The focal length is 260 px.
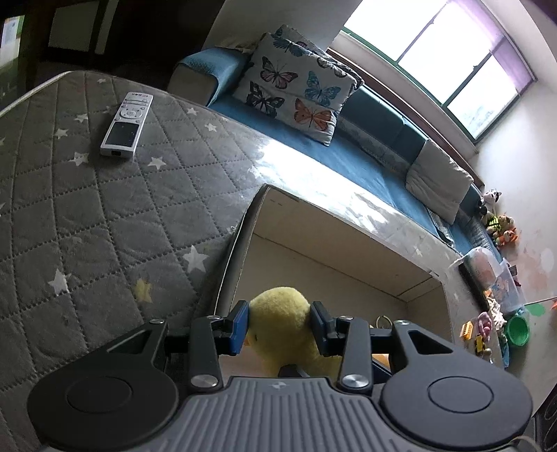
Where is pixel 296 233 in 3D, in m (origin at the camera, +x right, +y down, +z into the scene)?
(0.016, -0.012, 0.273)

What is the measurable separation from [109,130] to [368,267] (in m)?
0.37

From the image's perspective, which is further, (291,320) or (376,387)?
(291,320)

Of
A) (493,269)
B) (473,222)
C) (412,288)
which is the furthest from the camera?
(473,222)

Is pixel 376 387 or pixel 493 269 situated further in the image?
pixel 493 269

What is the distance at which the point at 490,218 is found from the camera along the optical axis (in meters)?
1.83

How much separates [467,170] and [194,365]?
9.467 feet

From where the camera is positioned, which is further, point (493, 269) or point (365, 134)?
point (365, 134)

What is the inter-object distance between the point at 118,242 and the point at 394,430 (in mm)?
242

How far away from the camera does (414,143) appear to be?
164.5 centimetres

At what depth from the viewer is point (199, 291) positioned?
0.22m

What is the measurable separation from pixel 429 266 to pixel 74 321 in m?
0.58

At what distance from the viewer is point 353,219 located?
418mm

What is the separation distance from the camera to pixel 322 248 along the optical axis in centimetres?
28.8

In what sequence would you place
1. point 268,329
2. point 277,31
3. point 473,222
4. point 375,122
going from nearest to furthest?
point 268,329, point 277,31, point 375,122, point 473,222

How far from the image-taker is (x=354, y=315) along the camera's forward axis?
0.29m

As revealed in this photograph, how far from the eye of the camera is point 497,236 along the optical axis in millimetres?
1730

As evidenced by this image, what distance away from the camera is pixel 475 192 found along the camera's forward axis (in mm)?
1836

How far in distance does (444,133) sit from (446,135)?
0.123 ft

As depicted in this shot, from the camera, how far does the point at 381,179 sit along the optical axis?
5.026 feet

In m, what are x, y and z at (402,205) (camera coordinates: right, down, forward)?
(0.758, -0.246, 1.477)

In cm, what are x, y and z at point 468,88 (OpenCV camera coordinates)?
(202.6, -168.4, 183.8)

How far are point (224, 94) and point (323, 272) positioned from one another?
3.936 ft
